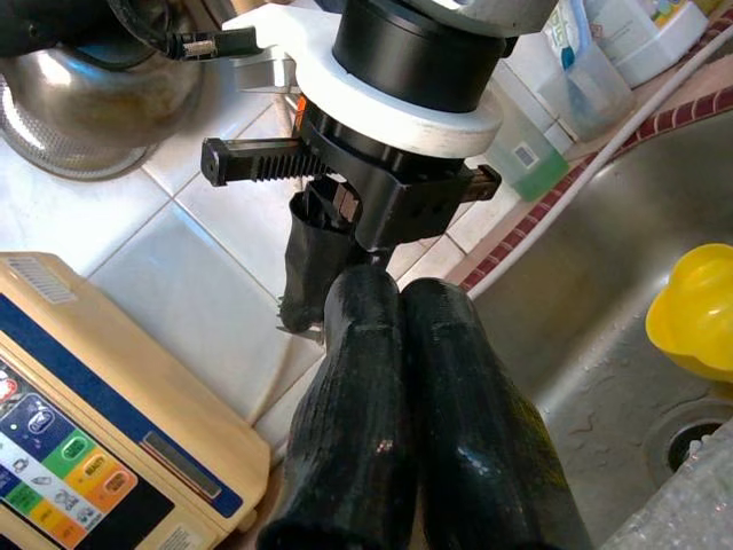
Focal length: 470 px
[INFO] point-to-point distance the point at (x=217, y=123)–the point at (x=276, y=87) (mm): 388
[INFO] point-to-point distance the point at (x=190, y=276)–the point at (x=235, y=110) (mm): 195
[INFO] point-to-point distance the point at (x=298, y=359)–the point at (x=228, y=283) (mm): 116
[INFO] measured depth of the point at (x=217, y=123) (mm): 516
